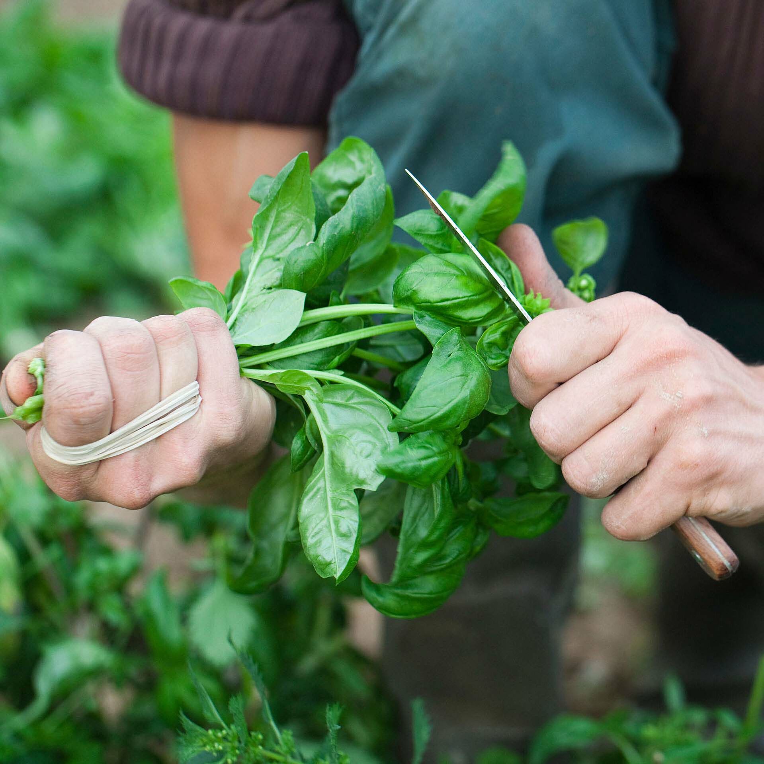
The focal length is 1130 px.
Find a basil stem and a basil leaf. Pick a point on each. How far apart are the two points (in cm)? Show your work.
Basil stem: at (326, 342), depth ≈ 51.2 cm
Basil leaf: at (340, 474), depth ≈ 49.0 cm
Offset across the image ≈ 5.9 cm
Depth offset = 51.2 - 49.0 = 2.2 cm
Total distance = √(offset across the image² + depth offset²) = √(5.9² + 2.2²) = 6.3 cm
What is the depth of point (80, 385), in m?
0.444
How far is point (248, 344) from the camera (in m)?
0.503
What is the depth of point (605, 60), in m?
0.676
